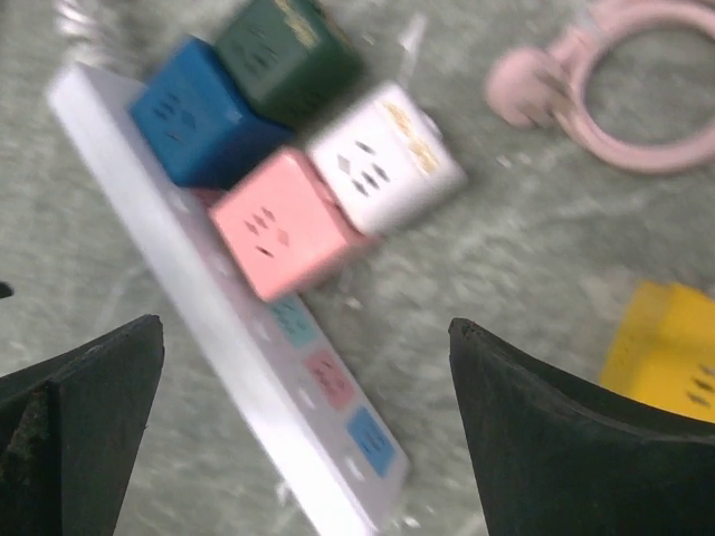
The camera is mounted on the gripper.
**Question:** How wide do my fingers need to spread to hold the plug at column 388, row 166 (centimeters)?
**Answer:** roughly 5.8 centimeters

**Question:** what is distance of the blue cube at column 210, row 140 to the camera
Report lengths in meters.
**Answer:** The camera is 0.260 meters from the blue cube at column 210, row 140.

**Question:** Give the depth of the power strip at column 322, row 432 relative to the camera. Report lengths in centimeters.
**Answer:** Roughly 24.2 centimeters.

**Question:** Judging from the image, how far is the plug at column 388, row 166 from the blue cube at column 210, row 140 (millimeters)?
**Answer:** That's roughly 98 millimeters.

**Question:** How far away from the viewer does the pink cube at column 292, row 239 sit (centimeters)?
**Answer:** The depth is 24.8 centimeters.

